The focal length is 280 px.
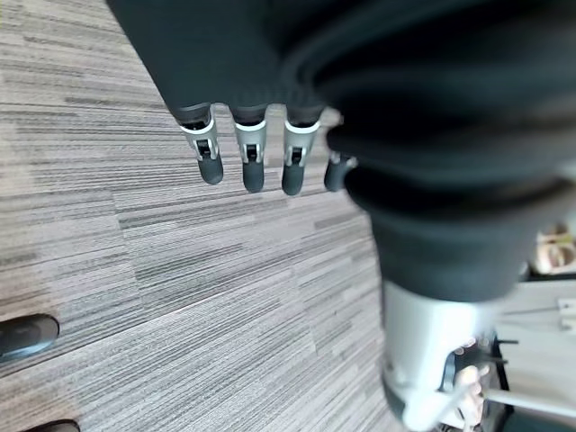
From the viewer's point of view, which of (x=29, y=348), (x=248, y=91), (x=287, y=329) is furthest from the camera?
(x=287, y=329)

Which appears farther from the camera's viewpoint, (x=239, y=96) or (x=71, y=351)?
(x=71, y=351)

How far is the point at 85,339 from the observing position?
475 millimetres

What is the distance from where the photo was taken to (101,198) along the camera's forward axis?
1.669 feet

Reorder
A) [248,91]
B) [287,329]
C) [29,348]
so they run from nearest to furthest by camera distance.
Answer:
[248,91]
[29,348]
[287,329]

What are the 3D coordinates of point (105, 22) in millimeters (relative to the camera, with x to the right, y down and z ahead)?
(-362, -403, 533)

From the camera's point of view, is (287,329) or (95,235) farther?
(287,329)

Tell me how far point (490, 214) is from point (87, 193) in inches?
23.76

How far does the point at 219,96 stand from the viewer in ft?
0.285

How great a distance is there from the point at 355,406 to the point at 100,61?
1058 millimetres

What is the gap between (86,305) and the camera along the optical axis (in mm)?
481

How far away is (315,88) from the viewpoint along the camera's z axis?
0.208 ft

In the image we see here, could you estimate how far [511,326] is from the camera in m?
1.576

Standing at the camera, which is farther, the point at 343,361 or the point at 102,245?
the point at 343,361

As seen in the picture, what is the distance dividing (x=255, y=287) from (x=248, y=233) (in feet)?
0.452

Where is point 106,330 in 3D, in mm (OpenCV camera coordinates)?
(-331, 173, 495)

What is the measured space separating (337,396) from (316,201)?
579mm

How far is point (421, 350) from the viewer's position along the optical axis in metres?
0.068

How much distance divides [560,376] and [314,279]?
161.5cm

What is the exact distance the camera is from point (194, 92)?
3.40 inches

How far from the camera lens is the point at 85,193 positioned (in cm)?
49.5

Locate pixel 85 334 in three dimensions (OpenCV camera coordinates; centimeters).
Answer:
(-35.5, 17.2, 47.6)

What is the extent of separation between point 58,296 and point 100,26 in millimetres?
498
